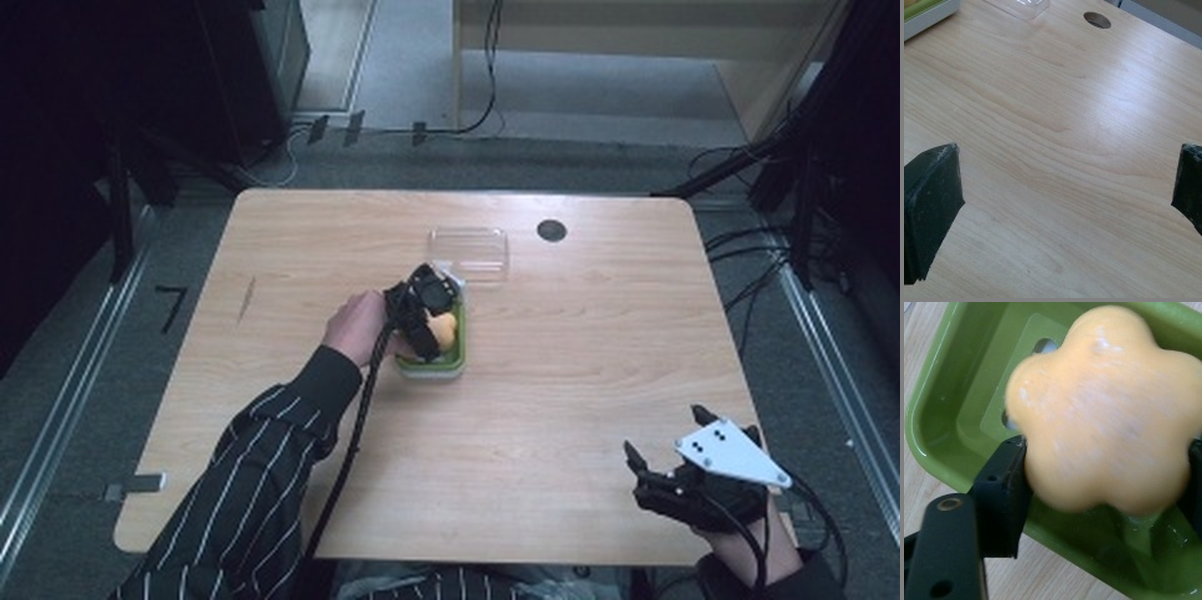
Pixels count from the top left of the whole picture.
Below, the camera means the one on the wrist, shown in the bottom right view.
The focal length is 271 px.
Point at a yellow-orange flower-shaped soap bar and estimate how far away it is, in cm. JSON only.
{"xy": [1113, 406], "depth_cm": 7.3}
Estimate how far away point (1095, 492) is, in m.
0.08
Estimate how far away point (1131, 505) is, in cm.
7.7
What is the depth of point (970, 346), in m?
0.11
